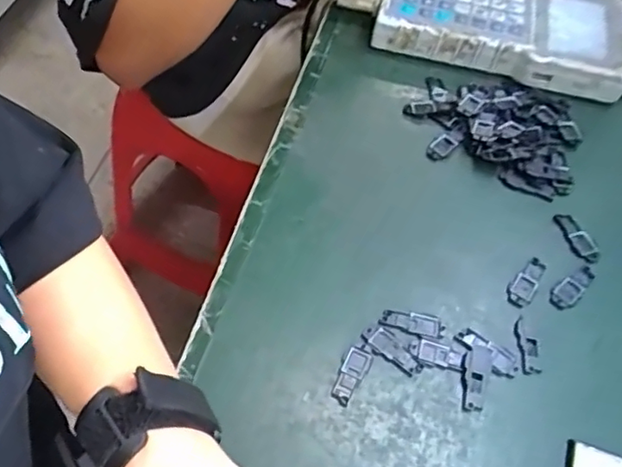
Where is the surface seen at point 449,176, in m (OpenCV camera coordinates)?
(0.100, -0.041, 0.468)

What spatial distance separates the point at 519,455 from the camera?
1.146 feet

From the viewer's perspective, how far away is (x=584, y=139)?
19.66 inches

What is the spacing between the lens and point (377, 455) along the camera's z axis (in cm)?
33.7

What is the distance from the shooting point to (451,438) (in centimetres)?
35.0

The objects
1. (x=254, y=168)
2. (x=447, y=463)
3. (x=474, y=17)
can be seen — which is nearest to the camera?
(x=447, y=463)

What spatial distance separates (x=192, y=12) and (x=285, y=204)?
9.45 inches

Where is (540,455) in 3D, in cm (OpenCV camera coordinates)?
(12.7, 12.4, 35.0)

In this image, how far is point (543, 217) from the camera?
455mm

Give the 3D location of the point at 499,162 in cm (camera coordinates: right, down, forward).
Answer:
(13.7, -5.1, 47.2)

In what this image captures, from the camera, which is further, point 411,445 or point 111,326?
point 411,445

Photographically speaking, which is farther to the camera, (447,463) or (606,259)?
(606,259)

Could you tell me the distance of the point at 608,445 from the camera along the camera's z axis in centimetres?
35.7

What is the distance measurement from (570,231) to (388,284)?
143mm

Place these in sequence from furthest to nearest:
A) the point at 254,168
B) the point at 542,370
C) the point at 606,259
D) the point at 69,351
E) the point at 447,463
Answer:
1. the point at 254,168
2. the point at 606,259
3. the point at 542,370
4. the point at 447,463
5. the point at 69,351

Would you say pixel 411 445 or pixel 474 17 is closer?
pixel 411 445

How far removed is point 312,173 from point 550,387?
20.8cm

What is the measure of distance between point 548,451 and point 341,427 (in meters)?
0.116

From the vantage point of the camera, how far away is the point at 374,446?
339 millimetres

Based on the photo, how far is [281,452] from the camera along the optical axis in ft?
1.077

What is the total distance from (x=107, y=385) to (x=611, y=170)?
0.395 m

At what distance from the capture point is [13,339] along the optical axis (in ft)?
0.723

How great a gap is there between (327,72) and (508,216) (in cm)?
18.6
